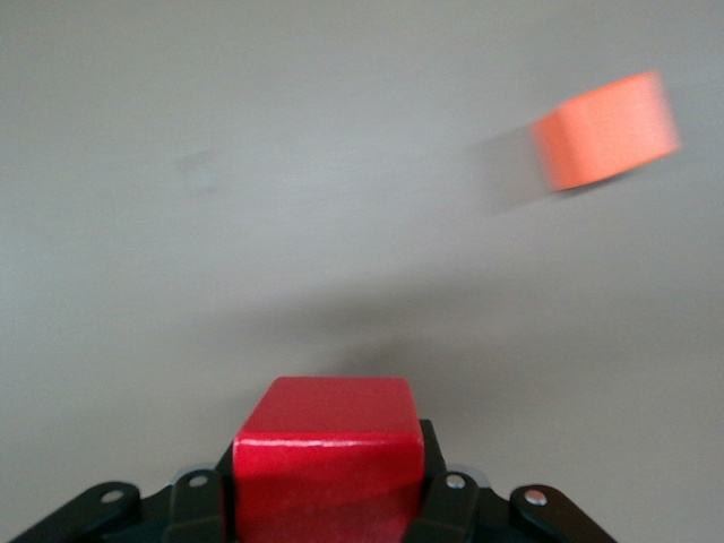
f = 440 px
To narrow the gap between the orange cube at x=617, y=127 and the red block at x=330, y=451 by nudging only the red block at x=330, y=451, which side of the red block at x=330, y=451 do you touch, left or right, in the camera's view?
Left
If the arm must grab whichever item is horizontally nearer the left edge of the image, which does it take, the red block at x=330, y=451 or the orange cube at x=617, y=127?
The red block
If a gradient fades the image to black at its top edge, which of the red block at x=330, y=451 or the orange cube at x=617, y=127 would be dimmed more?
The orange cube
